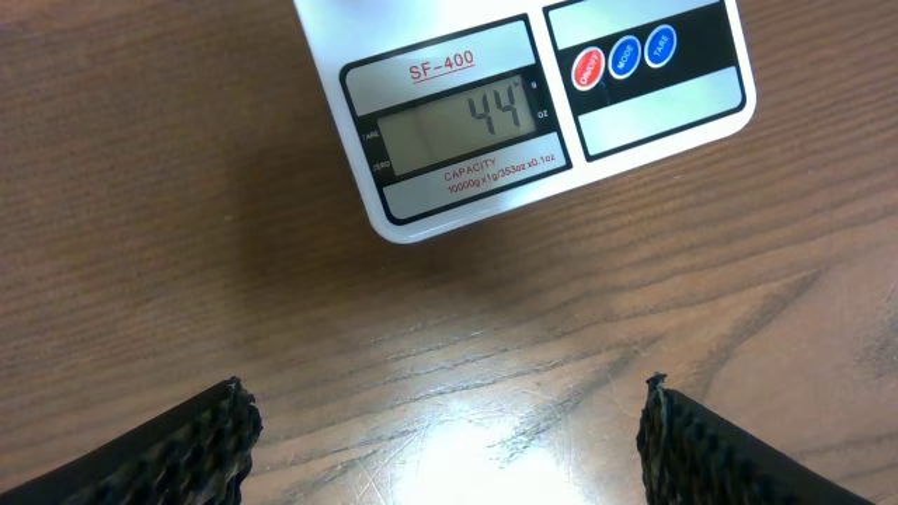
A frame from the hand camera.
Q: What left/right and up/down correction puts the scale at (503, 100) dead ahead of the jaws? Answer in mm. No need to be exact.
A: right: 18; up: 51
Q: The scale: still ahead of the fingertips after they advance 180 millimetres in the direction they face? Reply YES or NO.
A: NO
